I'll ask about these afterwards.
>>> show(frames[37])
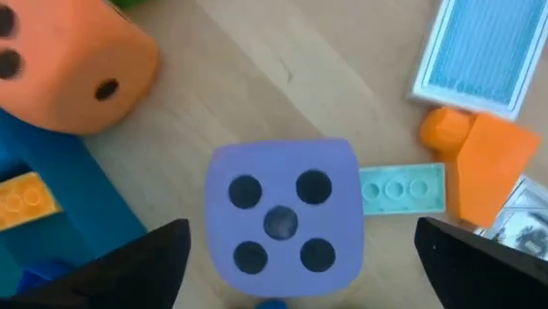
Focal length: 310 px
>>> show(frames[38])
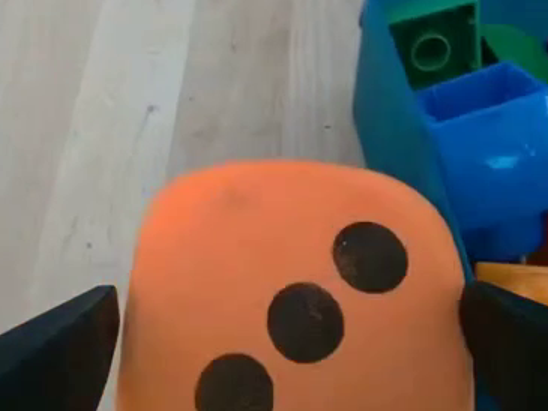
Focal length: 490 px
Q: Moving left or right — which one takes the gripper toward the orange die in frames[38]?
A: left
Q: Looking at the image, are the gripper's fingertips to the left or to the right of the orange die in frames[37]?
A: right
